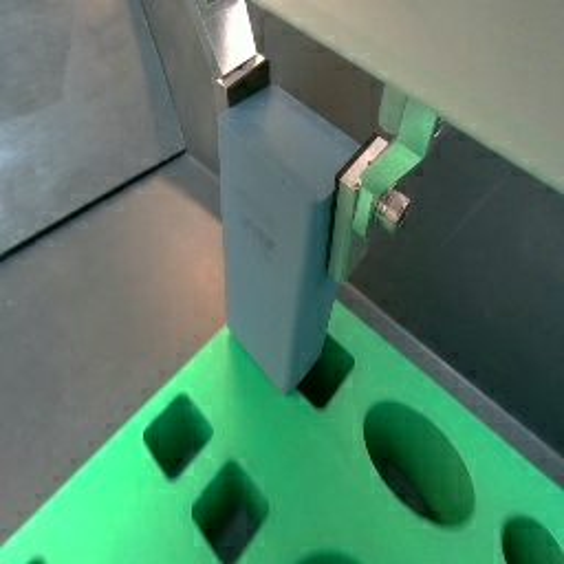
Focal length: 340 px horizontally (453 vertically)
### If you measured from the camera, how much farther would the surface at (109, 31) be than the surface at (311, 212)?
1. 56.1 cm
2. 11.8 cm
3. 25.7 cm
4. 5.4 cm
3. 25.7 cm

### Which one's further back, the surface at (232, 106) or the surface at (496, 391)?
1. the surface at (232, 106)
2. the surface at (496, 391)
2. the surface at (496, 391)

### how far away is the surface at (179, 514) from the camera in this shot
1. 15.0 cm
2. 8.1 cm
1. 15.0 cm

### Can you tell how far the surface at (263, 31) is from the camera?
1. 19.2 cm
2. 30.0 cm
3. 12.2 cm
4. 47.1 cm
2. 30.0 cm

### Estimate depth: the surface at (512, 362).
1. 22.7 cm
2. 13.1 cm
1. 22.7 cm

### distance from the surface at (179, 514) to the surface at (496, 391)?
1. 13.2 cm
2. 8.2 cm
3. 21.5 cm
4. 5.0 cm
3. 21.5 cm

